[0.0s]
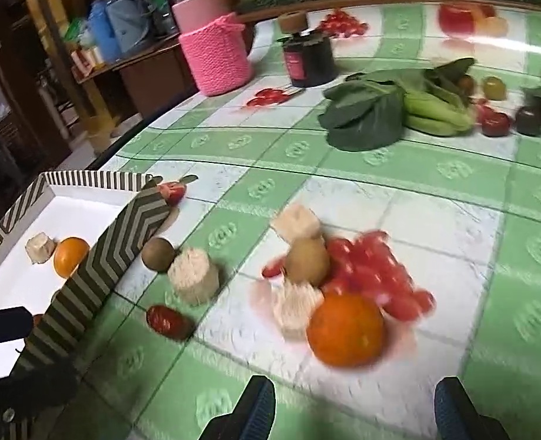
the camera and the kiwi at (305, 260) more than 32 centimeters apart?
No
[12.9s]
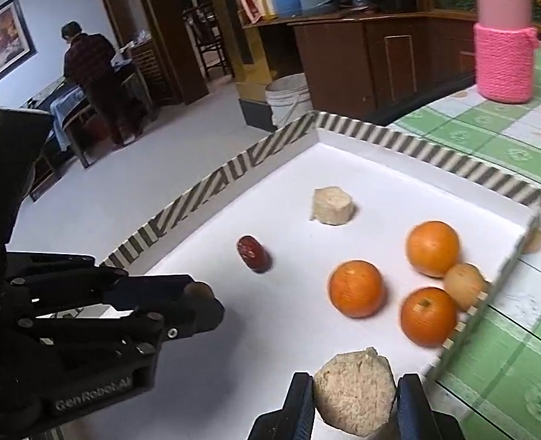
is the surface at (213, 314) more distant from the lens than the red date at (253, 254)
No
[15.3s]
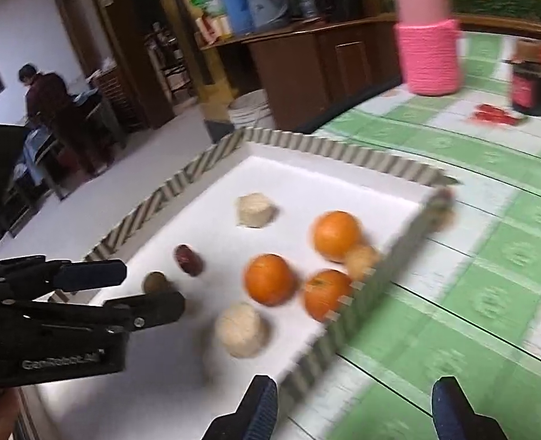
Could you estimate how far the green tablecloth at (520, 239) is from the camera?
Roughly 20.6 centimeters
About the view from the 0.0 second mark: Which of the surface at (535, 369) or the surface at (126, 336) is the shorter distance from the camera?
The surface at (535, 369)
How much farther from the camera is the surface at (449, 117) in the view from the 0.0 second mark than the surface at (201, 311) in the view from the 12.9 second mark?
5.9 centimeters
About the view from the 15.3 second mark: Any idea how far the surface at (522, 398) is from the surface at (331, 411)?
Roughly 10.1 centimeters
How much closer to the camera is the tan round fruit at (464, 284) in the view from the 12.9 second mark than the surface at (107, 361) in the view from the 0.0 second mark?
2.8 centimeters
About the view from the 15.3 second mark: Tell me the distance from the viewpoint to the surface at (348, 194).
Roughly 29.4 centimeters
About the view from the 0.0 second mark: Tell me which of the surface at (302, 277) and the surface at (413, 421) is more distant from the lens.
The surface at (302, 277)
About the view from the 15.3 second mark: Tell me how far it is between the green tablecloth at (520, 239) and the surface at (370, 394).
Roughly 15.1 centimeters
